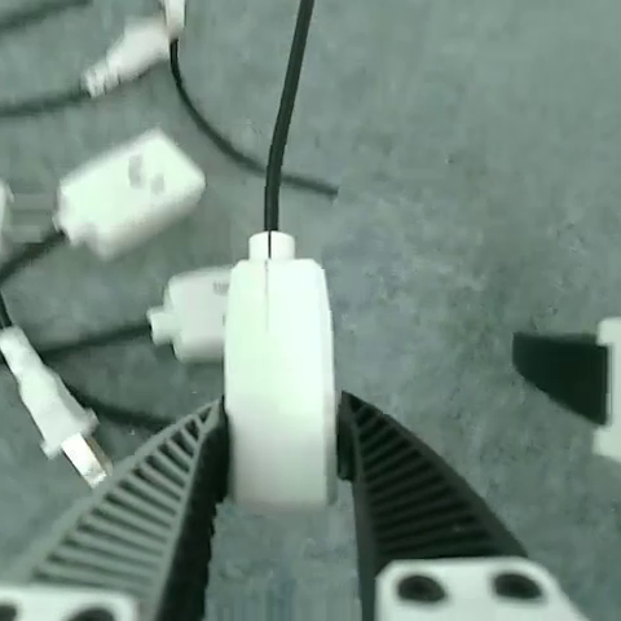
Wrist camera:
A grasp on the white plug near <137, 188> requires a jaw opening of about 35 millimetres.
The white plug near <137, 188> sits 224 millimetres from the camera.
